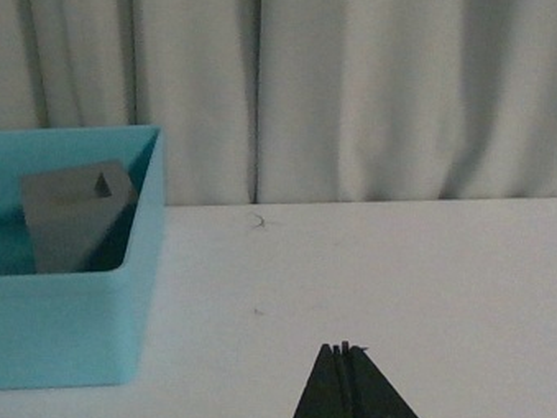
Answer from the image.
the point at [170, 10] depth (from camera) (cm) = 57
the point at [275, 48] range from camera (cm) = 59
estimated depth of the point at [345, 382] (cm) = 9
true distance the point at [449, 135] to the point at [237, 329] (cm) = 31
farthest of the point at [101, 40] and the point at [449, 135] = point at [449, 135]
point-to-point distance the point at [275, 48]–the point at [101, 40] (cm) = 15
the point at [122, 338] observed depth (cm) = 44
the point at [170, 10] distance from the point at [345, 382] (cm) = 53
